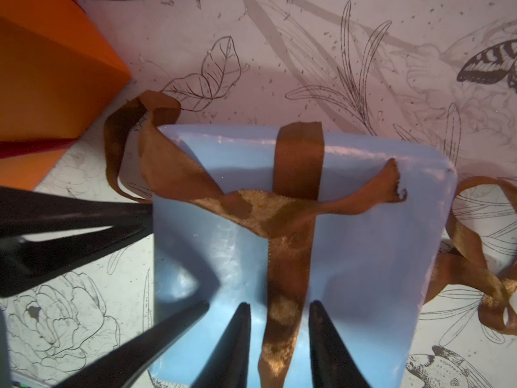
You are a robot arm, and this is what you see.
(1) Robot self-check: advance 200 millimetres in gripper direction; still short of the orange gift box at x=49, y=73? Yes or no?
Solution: no
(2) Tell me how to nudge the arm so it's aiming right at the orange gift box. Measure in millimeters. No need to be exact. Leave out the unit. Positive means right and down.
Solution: -124, -88
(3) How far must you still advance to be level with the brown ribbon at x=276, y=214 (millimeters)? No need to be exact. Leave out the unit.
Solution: 15
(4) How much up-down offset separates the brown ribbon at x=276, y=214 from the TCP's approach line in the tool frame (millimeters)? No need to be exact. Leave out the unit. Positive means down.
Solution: -39
